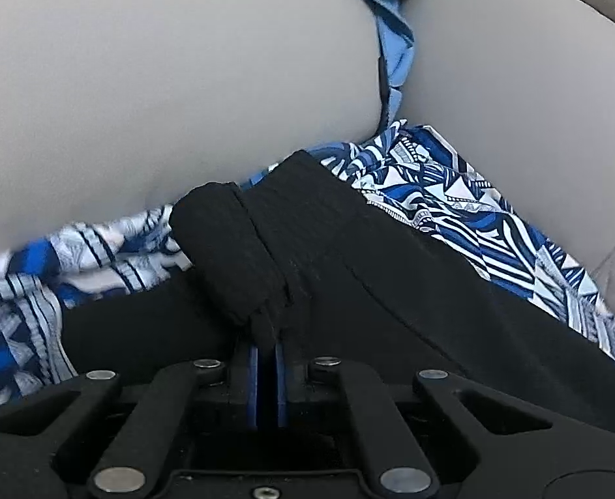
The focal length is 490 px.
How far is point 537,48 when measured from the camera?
0.40m

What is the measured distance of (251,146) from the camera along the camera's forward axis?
0.28 meters

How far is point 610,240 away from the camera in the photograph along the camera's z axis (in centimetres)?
39.4

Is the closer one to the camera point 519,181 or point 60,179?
point 60,179

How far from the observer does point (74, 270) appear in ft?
0.60

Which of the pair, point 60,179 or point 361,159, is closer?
point 60,179

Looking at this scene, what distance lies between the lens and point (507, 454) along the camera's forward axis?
0.07m

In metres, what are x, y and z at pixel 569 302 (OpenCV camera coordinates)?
(0.214, 0.045, 0.354)

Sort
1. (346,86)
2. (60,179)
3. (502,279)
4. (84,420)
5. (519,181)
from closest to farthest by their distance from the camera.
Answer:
1. (84,420)
2. (60,179)
3. (502,279)
4. (346,86)
5. (519,181)

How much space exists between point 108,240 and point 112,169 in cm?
3.2

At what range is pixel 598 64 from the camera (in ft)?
1.24

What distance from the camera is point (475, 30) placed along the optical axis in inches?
16.47

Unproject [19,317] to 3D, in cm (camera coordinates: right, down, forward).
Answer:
(-10.9, 2.7, 16.1)

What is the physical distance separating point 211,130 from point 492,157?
0.29 metres

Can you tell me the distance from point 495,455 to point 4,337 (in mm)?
166

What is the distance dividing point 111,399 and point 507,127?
42.8 cm

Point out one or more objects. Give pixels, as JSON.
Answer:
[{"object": "black waistband", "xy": [269, 228]}]

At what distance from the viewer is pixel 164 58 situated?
0.730 feet
